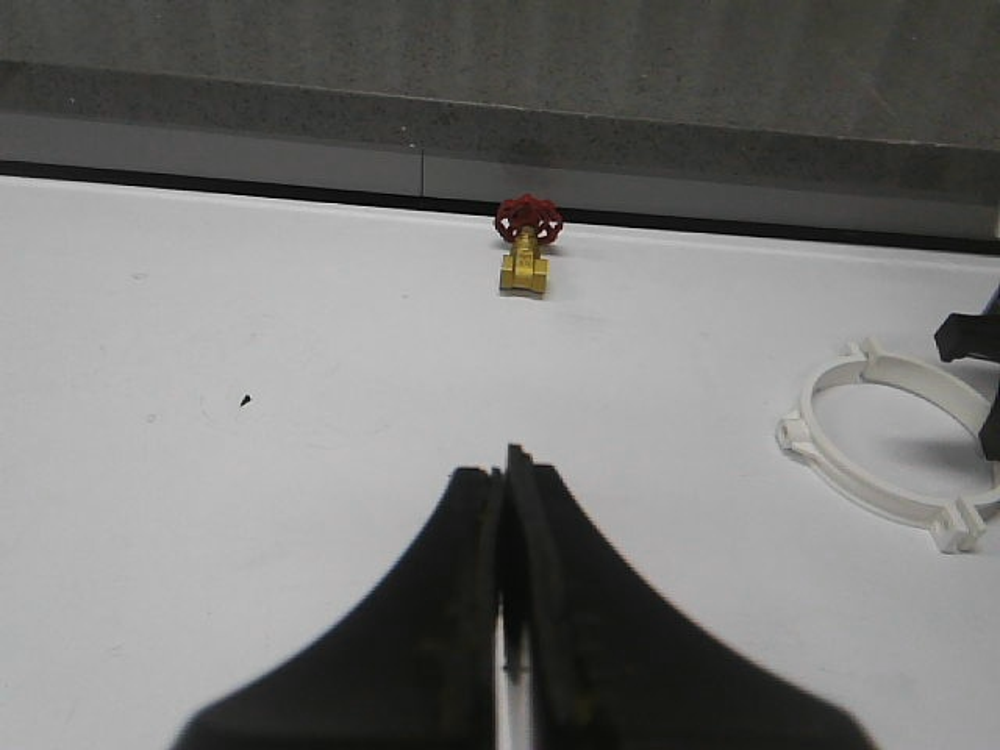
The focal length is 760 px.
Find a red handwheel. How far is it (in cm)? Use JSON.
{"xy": [519, 211], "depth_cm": 57.3}
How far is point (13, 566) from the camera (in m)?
0.361
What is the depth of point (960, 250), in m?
0.642
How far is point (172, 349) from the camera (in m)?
0.483
